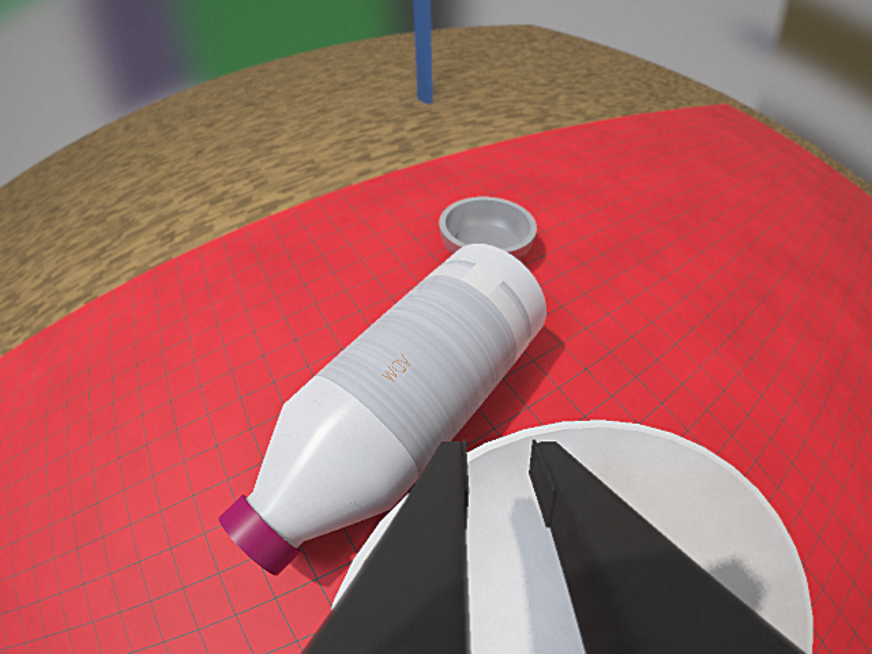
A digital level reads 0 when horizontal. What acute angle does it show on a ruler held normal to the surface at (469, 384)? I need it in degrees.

28 deg

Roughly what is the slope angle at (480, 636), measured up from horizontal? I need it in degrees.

2 deg

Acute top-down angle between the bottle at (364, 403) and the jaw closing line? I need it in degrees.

54 deg

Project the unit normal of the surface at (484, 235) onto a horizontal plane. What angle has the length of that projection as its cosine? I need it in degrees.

90 deg

